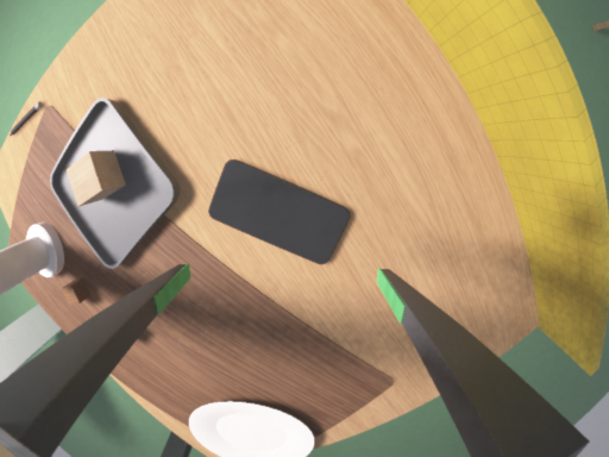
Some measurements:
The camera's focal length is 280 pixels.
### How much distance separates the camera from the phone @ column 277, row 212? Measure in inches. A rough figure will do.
12 in

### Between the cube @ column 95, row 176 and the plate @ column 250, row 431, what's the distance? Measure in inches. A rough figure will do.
19 in

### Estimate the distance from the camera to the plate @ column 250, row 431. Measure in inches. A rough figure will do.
16 in

